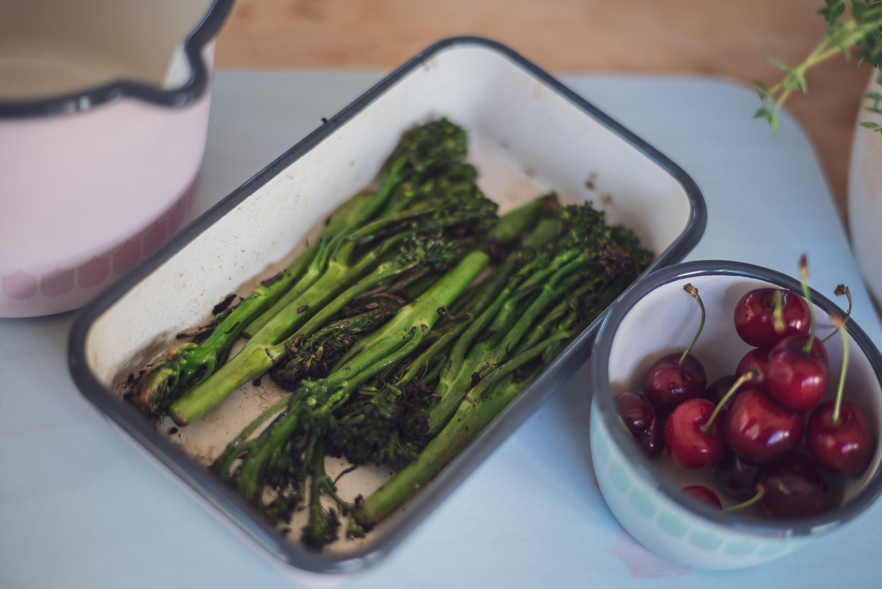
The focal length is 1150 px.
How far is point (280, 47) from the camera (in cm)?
62.0
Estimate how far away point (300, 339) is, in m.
0.463
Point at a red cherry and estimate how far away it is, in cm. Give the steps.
Position in the image: (676, 372)
Opposite edges: (663, 411), (698, 289)
Size in pixels = sqrt((698 - 663)^2 + (411 - 289)^2) = 127 px
Actual size ≈ 4.9 cm
Distance = focal length * actual size / size in pixels = 1150 * 4.9 / 127 = 44.4 cm
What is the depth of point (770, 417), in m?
0.409
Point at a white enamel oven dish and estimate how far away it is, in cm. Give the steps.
Position in the image: (312, 188)
Opposite edges: (114, 422), (599, 113)
Size in pixels = sqrt((599 - 114)^2 + (422 - 113)^2) = 575 px
Actual size ≈ 24.7 cm
Distance = focal length * actual size / size in pixels = 1150 * 24.7 / 575 = 49.4 cm
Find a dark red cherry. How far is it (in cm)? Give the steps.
Position in the image: (797, 373)
Opposite edges: (796, 411), (798, 336)
Size in pixels = sqrt((798 - 796)^2 + (411 - 336)^2) = 75 px
Actual size ≈ 2.7 cm
Distance = focal length * actual size / size in pixels = 1150 * 2.7 / 75 = 41.4 cm
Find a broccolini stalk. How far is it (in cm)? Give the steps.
Position in the image: (274, 344)
Opposite edges: (171, 415), (441, 237)
Size in pixels = sqrt((441 - 171)^2 + (415 - 237)^2) = 323 px
Actual size ≈ 12.9 cm
Distance = focal length * actual size / size in pixels = 1150 * 12.9 / 323 = 45.9 cm
